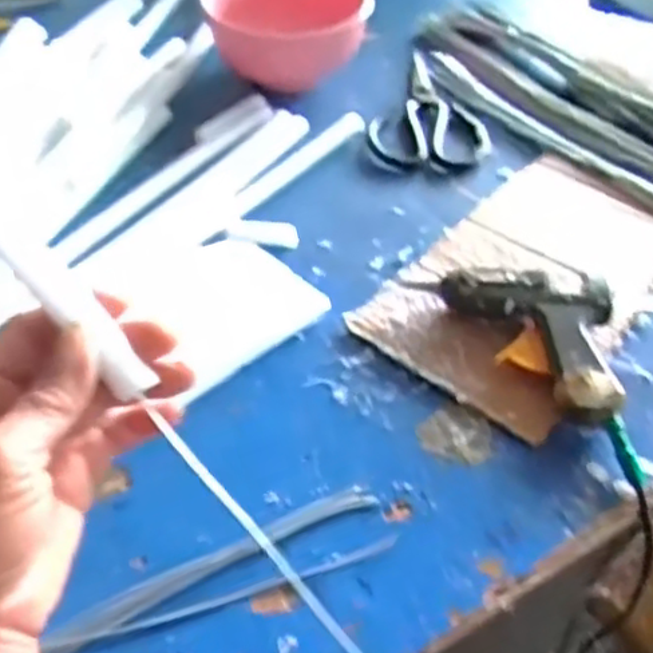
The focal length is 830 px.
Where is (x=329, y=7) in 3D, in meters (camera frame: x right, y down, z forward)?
(0.003, -0.283, 0.731)

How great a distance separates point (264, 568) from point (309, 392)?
123mm

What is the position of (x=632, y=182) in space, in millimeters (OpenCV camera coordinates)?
(244, -115, 668)

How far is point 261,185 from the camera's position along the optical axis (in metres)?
0.641

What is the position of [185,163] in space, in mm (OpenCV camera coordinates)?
(-112, -130, 656)

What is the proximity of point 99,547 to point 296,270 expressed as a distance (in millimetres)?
239

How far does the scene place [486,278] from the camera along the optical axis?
0.540 metres

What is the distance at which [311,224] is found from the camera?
0.626 m

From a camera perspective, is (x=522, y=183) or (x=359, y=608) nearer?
(x=359, y=608)

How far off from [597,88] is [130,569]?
1.892 ft

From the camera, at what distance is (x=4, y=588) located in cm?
26.4

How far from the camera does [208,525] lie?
1.497ft

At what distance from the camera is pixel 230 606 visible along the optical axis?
1.398ft

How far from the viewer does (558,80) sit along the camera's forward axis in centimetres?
75.4

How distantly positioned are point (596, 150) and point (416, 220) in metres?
0.179

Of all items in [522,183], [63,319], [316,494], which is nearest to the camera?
[63,319]

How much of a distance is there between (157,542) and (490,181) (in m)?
0.395

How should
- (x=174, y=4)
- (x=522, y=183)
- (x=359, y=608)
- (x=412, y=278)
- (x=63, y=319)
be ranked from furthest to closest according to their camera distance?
(x=174, y=4), (x=522, y=183), (x=412, y=278), (x=359, y=608), (x=63, y=319)

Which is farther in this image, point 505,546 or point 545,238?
point 545,238

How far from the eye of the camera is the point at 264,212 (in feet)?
2.041

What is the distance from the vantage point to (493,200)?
2.148ft

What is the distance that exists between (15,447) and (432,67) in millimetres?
624

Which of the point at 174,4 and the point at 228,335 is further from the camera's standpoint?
the point at 174,4
